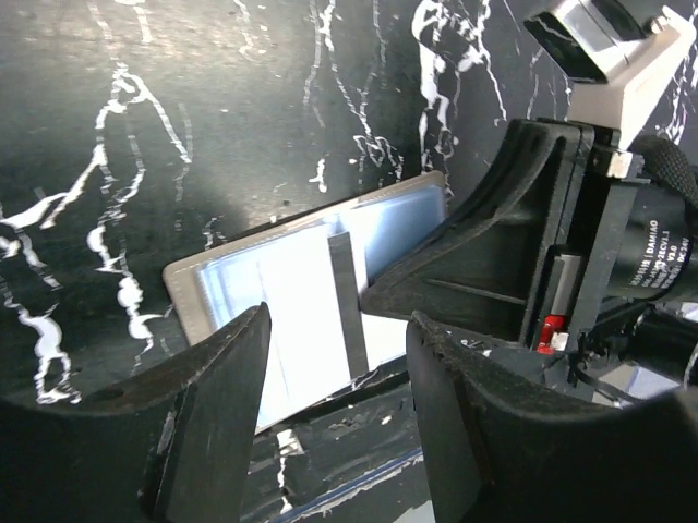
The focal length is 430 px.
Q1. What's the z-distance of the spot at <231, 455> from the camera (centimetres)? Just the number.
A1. 10.2

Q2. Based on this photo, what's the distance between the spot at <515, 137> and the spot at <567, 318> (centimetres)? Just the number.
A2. 8.5

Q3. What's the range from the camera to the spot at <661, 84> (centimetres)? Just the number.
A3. 16.2

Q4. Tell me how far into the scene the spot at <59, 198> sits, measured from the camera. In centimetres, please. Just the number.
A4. 15.7

